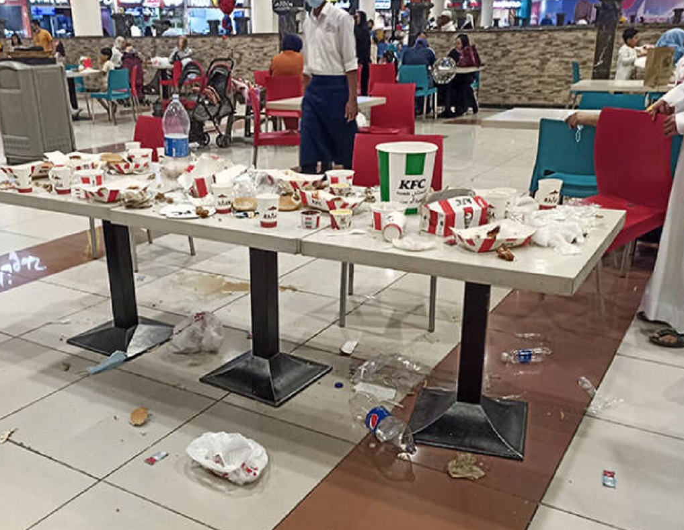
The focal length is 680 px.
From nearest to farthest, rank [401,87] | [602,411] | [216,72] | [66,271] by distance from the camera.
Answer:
[602,411], [66,271], [401,87], [216,72]

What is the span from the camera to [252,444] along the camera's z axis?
7.28 feet

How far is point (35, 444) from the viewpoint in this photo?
2318 mm

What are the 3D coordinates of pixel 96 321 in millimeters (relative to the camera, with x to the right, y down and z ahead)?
(-1204, 279, 3297)

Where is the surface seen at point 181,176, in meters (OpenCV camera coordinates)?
(-0.63, -0.35, 2.63)

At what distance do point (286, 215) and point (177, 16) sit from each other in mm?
27119

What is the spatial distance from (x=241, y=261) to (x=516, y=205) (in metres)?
2.33

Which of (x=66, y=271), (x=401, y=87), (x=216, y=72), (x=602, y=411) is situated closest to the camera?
(x=602, y=411)

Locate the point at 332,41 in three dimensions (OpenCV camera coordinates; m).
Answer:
(-0.06, -1.43, 4.33)

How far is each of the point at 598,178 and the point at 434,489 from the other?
2.08m

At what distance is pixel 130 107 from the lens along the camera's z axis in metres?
13.6

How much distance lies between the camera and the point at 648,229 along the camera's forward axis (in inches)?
125

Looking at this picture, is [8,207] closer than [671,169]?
No

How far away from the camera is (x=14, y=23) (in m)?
23.5

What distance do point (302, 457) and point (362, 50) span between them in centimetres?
826

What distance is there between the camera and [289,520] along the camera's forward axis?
6.42ft

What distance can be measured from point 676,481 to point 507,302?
152 cm

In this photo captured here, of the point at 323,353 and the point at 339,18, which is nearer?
the point at 323,353

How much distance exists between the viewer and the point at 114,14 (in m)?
16.7

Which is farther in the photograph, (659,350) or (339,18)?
(339,18)

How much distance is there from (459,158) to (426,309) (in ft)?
14.8

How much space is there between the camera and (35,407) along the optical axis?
2.55 meters

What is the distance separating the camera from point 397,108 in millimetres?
5417
